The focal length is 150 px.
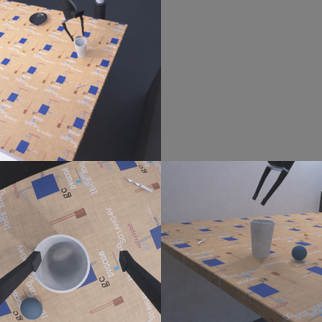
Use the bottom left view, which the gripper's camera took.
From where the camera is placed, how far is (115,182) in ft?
0.99

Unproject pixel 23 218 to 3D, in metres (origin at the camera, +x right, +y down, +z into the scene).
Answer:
(-0.114, -0.046, 0.286)

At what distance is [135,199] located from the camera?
0.30 metres

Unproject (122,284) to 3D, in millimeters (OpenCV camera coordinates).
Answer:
(84, 88, 288)

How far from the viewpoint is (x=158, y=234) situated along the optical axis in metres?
0.30

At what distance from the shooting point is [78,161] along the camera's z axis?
0.30 m

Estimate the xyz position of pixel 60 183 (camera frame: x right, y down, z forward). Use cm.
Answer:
(-4.2, -12.0, 29.6)

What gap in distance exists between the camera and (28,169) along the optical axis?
72.5 cm

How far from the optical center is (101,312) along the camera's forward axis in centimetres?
28.1

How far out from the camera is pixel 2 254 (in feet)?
0.91

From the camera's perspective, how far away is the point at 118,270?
289 millimetres

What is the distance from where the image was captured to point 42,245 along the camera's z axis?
19.0cm
